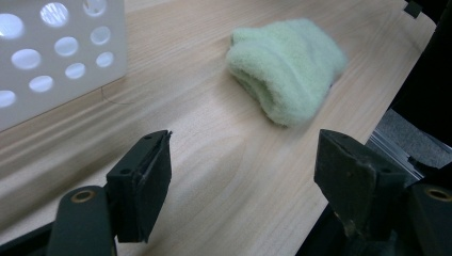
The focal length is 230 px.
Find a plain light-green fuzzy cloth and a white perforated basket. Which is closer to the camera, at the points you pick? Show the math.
Plain light-green fuzzy cloth: at (286, 60), depth ≈ 15.7 cm
White perforated basket: at (63, 48), depth ≈ 9.5 cm
Comparison: 9.5 < 15.7
Answer: white perforated basket
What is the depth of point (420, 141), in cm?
123.0
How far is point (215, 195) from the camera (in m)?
0.121
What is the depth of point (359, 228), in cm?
6.9
